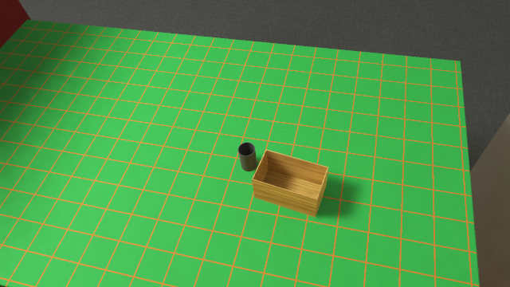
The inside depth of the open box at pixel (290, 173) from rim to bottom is 0.067 metres.
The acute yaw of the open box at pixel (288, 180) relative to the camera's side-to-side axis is 22 degrees.
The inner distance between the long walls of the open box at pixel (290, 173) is 0.068 metres.
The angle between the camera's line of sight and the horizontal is 53 degrees.
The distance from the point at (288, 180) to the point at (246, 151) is 0.103 metres.
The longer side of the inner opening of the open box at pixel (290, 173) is 0.119 metres.
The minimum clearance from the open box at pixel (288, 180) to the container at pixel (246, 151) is 0.023 metres.
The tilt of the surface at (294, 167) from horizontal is 90 degrees.
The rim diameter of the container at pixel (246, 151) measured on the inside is 0.031 metres.
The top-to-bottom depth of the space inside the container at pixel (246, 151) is 0.054 metres.
